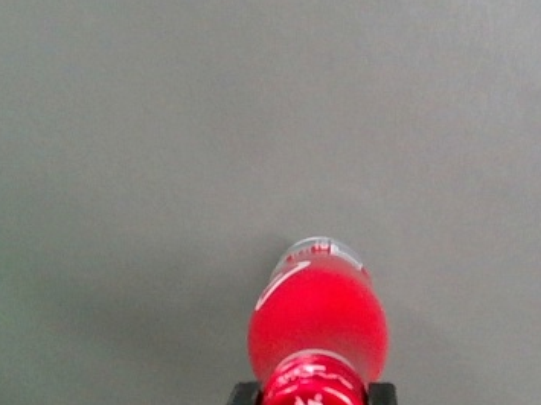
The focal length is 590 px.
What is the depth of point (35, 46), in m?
0.374
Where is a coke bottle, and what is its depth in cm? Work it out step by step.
Pixel: (317, 328)
Opposite edges: (250, 360), (384, 360)
Size in pixels = 384 − 250 = 134 px
Actual size ≈ 4.2 cm
Distance = focal length × actual size / size in pixels = 590 × 4.2 / 134 = 18.5 cm
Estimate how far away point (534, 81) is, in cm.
37.3
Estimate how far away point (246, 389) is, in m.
0.146
